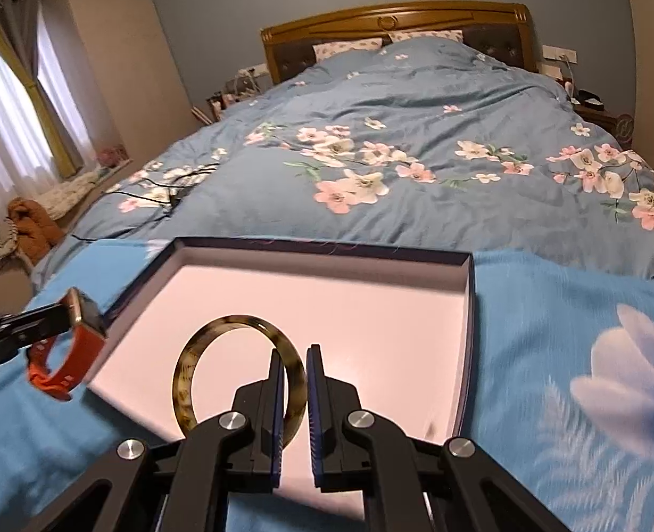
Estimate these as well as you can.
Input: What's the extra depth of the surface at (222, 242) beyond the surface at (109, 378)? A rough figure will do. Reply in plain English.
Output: Roughly 0.08 m farther from the camera.
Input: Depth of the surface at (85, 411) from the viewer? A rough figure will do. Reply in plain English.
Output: Maybe 0.20 m.
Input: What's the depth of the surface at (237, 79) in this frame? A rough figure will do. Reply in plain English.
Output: I'd say 2.22 m.
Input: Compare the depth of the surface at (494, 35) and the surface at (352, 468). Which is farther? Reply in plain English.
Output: The surface at (494, 35) lies farther out.
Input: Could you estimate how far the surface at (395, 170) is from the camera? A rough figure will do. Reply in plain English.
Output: Roughly 0.63 m.
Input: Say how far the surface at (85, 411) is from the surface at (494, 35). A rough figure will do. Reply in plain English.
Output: Somewhere around 2.28 m.
